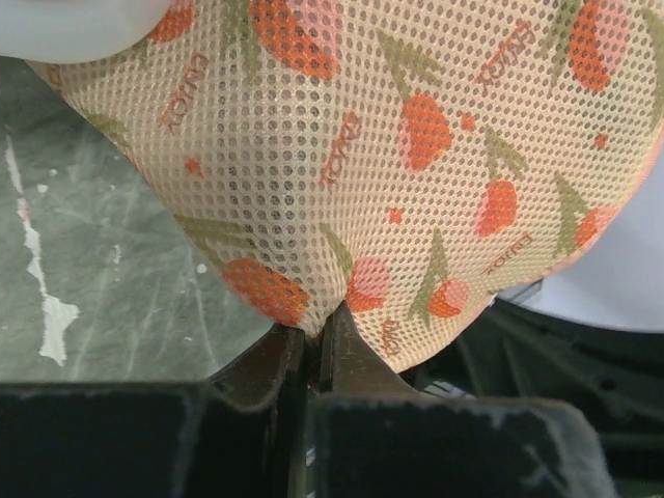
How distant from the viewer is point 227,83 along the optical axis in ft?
0.35

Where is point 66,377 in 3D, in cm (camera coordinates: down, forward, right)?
(6.7, 23.5, -13.9)

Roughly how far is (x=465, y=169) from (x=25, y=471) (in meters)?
0.14

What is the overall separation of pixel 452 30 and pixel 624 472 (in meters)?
0.20

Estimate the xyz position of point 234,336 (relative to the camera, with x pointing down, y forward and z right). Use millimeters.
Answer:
(60, 306, -66)

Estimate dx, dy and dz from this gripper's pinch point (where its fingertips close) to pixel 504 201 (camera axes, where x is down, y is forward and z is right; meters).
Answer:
(-0.034, 0.002, 0.062)

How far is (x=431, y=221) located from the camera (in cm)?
14.6

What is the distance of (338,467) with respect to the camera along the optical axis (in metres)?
0.03

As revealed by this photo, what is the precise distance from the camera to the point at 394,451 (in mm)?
31

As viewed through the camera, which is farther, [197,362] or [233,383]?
[197,362]

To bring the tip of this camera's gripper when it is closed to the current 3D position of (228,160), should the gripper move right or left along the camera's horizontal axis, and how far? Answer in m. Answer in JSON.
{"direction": "left", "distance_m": 0.021}

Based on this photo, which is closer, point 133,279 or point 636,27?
point 636,27

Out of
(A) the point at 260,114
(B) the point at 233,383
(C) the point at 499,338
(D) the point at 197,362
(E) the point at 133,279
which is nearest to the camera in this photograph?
(B) the point at 233,383

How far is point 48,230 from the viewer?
21.1 cm

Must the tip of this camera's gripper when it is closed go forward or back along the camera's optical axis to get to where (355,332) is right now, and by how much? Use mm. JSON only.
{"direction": "back", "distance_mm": 41}

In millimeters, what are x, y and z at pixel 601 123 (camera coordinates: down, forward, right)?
(-43, 150, 92)

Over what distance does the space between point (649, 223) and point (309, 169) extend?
2.100ft

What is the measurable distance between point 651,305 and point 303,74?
0.69m

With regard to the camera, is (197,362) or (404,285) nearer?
(404,285)

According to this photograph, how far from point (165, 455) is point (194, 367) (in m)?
0.28

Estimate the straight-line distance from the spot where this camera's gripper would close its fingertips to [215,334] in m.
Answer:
0.17

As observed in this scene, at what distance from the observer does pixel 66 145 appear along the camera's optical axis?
0.21 metres

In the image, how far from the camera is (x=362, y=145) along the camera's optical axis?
0.12m

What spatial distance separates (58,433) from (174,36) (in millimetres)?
104

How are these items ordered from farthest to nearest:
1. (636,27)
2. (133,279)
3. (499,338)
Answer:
1. (133,279)
2. (499,338)
3. (636,27)

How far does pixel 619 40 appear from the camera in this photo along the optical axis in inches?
5.42

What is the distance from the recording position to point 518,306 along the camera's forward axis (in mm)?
222
